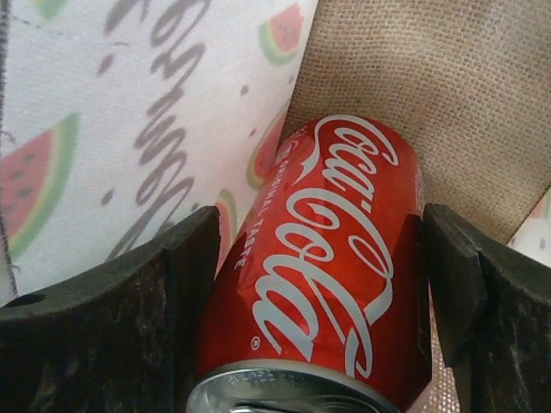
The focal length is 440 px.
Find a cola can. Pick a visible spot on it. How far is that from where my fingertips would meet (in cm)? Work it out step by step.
Where the fingertips would meet: at (321, 211), depth ≈ 14.9 cm
Cola can: at (313, 328), depth ≈ 9.5 cm
Forward = object depth - fingertip depth = 9.5 - 14.9 = -5.4 cm
Right of the fingertips ≈ 0.1 cm
Down from the fingertips ≈ 1.9 cm
Straight-line distance = √(forward² + right² + down²) = √((-5.4)² + 0.1² + 1.9²) = 5.7 cm
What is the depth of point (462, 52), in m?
0.16
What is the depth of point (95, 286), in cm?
8.1
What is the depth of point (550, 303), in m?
0.07
